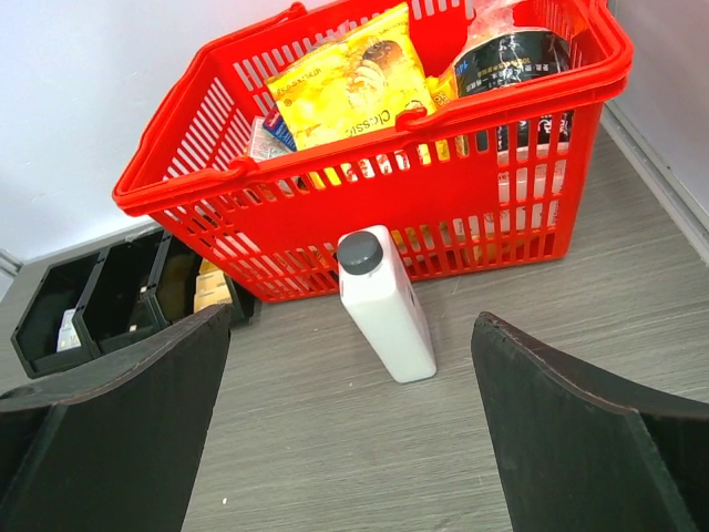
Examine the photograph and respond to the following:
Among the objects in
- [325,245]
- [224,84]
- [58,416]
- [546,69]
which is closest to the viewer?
[58,416]

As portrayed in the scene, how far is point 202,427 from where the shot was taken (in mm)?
124

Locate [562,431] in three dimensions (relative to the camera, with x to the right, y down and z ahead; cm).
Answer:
(4.0, 3.2, 8.4)

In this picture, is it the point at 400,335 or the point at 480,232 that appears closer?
the point at 400,335

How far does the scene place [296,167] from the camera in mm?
354

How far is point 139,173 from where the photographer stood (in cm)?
42.7

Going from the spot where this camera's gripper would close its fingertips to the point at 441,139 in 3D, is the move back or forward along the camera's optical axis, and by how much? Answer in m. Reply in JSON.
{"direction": "forward", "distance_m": 0.175}

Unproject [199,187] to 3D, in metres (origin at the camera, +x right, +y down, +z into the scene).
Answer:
(-0.137, -0.068, 0.380)

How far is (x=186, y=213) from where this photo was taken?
0.424 metres

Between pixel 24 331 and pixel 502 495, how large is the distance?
2.215 ft

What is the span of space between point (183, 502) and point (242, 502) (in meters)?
0.367

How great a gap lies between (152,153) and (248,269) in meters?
0.161

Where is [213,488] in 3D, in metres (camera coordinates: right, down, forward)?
(-0.149, 0.232, 0.449)

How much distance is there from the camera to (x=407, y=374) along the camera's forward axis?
431 mm

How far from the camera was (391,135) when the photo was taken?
32.4cm

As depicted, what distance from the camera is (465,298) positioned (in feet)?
1.579

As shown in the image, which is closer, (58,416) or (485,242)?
(58,416)

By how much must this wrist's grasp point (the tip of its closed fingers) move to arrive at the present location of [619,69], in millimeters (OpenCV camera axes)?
(170, -142, 123)

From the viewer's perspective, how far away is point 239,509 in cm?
42.5

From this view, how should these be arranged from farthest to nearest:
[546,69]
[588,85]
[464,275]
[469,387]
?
[464,275] > [469,387] > [546,69] > [588,85]

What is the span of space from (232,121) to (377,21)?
0.255m

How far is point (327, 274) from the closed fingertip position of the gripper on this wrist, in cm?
36.0

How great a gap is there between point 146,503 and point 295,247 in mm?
382

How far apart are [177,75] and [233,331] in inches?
15.75

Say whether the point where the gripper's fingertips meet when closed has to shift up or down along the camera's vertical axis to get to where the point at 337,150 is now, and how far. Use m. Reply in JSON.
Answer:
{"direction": "up", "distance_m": 0.108}

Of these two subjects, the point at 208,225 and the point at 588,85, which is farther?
the point at 208,225

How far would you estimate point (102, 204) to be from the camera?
0.834 meters
